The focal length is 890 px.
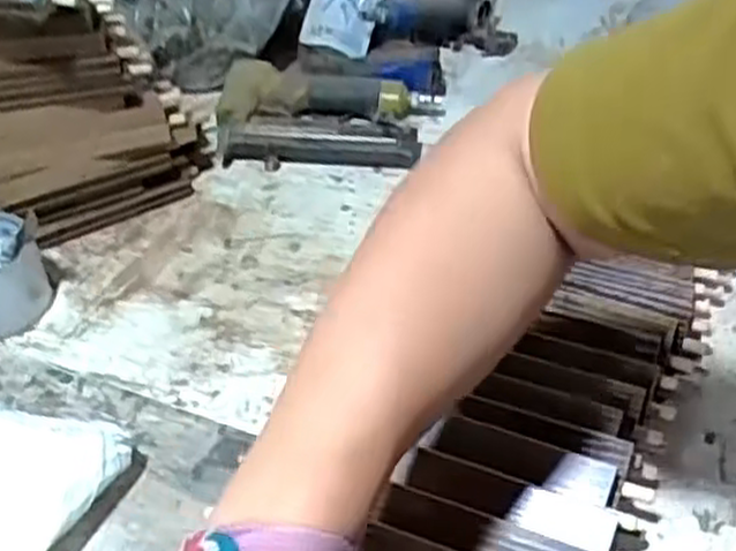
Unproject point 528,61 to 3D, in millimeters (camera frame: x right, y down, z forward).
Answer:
(180, -237, 1003)

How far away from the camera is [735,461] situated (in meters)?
0.534

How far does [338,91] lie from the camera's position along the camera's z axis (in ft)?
2.971

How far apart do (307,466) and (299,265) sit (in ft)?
1.430

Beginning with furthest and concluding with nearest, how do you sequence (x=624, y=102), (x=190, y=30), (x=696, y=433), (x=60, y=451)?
(x=190, y=30) → (x=696, y=433) → (x=60, y=451) → (x=624, y=102)

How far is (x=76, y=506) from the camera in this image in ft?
1.581

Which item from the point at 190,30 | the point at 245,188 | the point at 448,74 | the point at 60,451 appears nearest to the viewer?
the point at 60,451

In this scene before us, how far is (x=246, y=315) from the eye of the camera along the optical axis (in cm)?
68.6

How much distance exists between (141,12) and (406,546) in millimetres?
671

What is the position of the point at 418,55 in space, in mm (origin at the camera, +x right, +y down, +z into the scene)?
(51, -219, 914)

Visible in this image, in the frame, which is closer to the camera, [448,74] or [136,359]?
[136,359]

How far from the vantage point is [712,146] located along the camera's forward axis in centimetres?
27.9

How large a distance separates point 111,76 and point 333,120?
0.228 m

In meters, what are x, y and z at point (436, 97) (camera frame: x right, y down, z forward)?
(0.069, -0.177, 0.905)

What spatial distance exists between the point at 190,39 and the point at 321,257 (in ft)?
1.051

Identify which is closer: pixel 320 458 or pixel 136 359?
pixel 320 458

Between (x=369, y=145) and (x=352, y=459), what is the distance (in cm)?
55.5

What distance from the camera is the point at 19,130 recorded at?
0.713 m

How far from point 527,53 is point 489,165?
2.232ft

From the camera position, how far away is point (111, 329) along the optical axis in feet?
2.187

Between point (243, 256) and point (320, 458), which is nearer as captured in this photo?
point (320, 458)

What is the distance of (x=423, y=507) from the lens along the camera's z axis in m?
0.448

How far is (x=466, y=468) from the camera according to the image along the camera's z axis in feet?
1.535
